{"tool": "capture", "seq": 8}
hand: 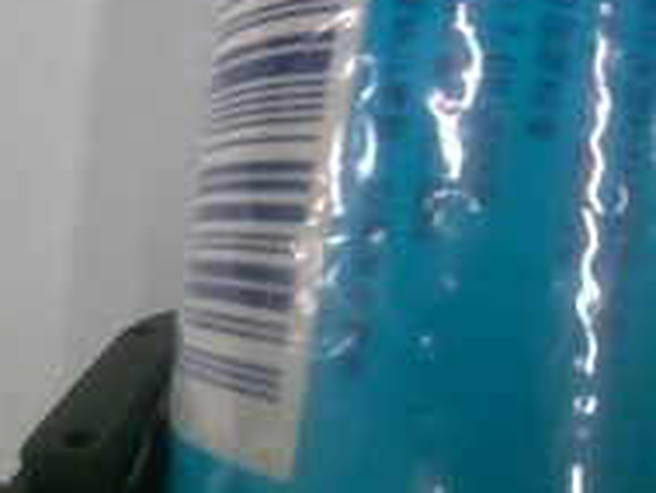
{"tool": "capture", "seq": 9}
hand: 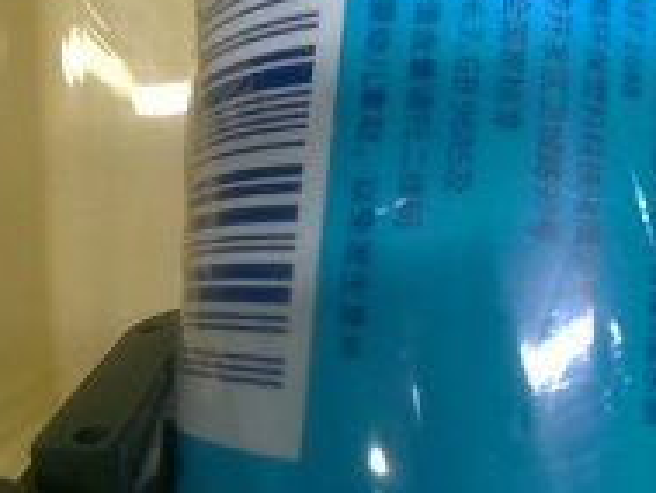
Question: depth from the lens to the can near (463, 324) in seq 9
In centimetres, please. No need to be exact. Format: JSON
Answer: {"value_cm": 6}

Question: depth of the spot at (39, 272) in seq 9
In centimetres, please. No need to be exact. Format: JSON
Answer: {"value_cm": 24}

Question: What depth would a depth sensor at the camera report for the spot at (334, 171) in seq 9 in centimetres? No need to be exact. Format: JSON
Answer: {"value_cm": 7}

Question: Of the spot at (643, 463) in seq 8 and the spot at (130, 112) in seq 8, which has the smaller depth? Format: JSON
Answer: {"value": "spot at (643, 463) in seq 8"}

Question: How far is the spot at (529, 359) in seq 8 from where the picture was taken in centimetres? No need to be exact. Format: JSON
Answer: {"value_cm": 6}

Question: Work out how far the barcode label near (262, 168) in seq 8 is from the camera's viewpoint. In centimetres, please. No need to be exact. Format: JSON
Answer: {"value_cm": 7}

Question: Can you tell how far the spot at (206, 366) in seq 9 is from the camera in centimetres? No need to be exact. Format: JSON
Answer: {"value_cm": 7}

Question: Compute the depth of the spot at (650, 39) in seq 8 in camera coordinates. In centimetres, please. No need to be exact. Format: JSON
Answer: {"value_cm": 6}

